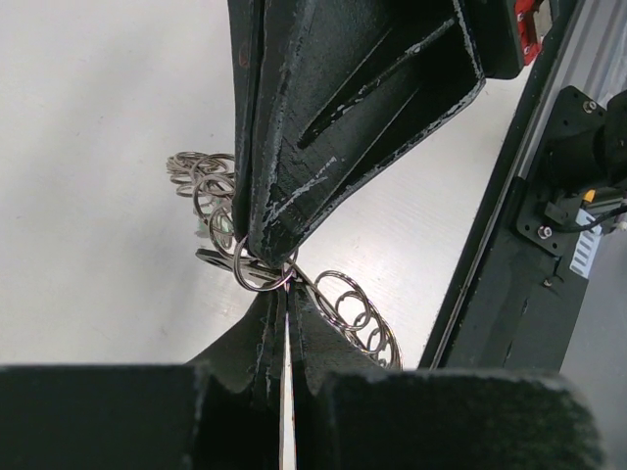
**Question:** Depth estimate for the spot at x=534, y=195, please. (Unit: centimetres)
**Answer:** The depth of the spot at x=534, y=195 is 47.6 centimetres.

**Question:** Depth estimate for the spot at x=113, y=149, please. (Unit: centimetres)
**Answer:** The depth of the spot at x=113, y=149 is 34.9 centimetres.

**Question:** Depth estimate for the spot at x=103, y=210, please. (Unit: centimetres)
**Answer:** The depth of the spot at x=103, y=210 is 34.1 centimetres.

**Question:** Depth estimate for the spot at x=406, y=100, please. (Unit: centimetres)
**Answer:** The depth of the spot at x=406, y=100 is 12.6 centimetres.

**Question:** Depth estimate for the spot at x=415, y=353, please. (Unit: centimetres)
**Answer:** The depth of the spot at x=415, y=353 is 41.4 centimetres.

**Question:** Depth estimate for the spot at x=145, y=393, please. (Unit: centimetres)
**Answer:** The depth of the spot at x=145, y=393 is 3.2 centimetres.

